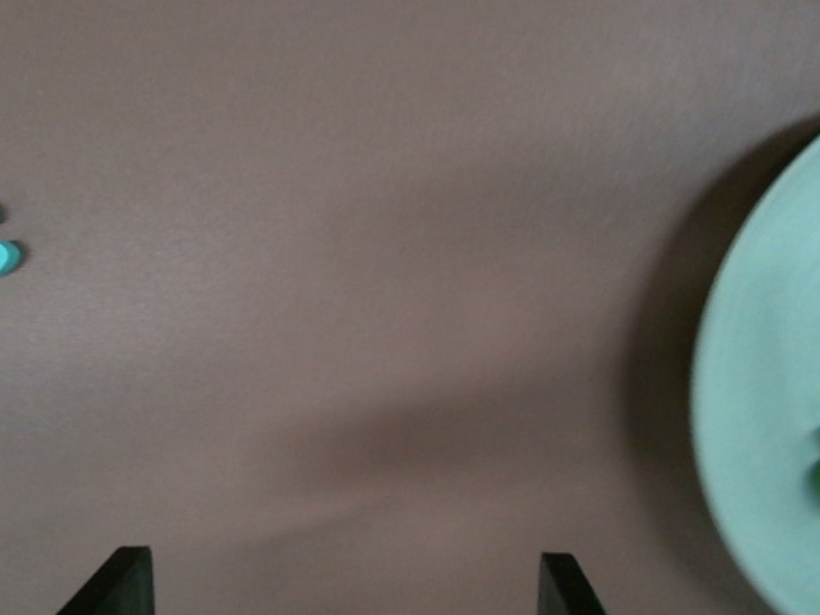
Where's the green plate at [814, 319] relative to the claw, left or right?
Looks like right.
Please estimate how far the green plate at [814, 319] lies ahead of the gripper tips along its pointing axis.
Around 6 centimeters forward.
